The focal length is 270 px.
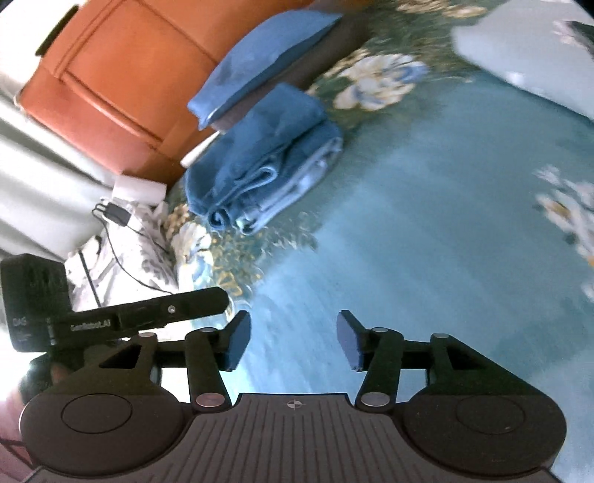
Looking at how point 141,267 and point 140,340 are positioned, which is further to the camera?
point 141,267

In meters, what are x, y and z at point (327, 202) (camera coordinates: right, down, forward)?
(0.049, -0.078, 0.398)

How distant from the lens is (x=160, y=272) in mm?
537

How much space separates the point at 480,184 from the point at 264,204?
0.323 m

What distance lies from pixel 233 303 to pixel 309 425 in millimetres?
392

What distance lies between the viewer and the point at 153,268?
1.745 feet

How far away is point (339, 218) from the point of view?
0.377 meters

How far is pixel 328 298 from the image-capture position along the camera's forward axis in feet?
1.102

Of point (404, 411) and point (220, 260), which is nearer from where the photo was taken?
point (404, 411)

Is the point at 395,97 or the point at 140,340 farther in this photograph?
the point at 395,97

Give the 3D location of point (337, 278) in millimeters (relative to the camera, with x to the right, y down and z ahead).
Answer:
(54, 28, 341)

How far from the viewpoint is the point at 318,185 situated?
0.424 meters

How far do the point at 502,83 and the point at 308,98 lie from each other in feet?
1.076

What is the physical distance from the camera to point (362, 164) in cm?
39.2

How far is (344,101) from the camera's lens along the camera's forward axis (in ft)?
1.572

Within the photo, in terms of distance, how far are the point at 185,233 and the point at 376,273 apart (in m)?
0.454

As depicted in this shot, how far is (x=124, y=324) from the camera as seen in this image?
0.193 metres

